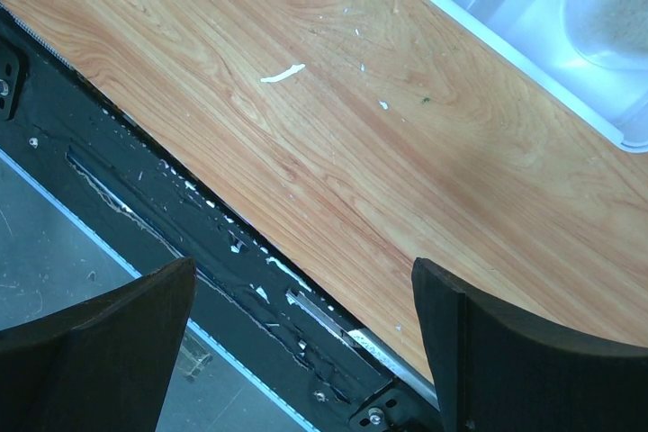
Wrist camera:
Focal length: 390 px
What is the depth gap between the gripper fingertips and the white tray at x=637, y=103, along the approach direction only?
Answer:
0.088 m.
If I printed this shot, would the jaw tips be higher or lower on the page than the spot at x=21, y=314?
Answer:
Higher.
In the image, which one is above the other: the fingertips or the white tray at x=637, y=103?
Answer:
The white tray at x=637, y=103.
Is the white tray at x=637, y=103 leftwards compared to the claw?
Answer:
No.
